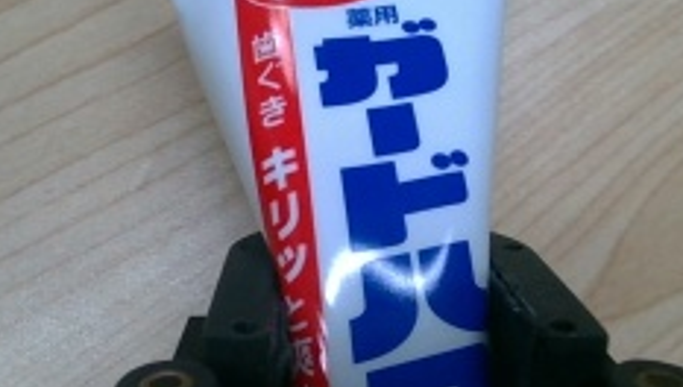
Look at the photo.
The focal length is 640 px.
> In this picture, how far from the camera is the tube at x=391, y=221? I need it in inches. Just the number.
3.3
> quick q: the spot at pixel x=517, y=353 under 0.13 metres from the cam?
yes
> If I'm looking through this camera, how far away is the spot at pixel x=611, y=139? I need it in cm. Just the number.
13.4
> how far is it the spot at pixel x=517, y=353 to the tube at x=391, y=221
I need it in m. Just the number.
0.023
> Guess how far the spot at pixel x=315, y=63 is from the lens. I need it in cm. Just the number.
8.5
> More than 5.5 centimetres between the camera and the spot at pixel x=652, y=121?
yes
